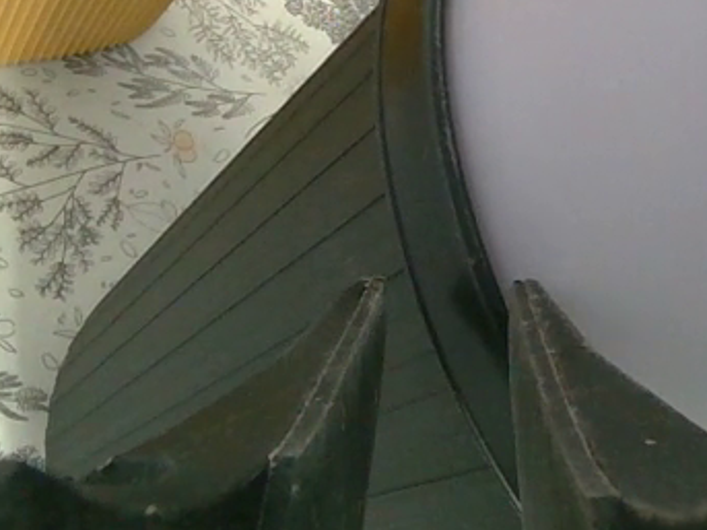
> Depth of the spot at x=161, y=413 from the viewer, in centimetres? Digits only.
27
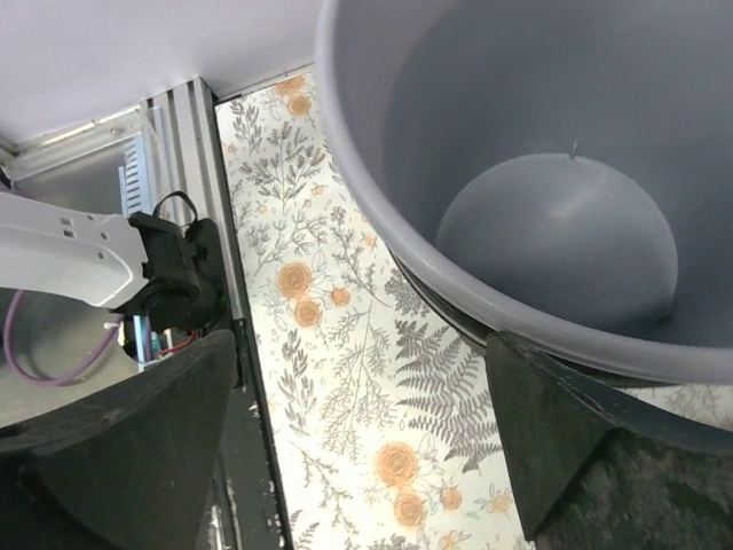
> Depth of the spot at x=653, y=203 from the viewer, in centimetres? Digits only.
40
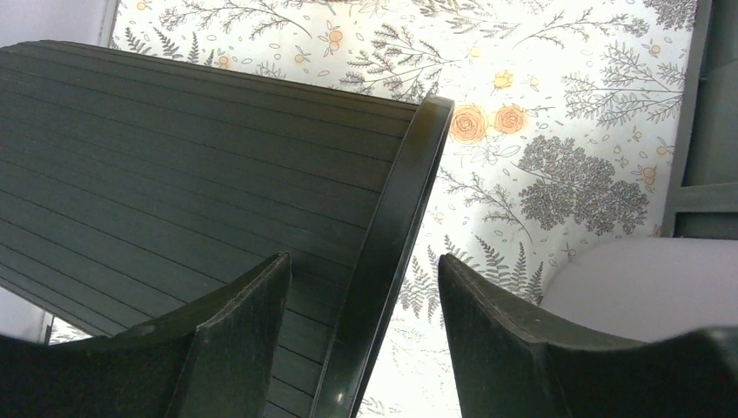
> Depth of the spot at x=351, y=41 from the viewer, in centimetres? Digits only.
37
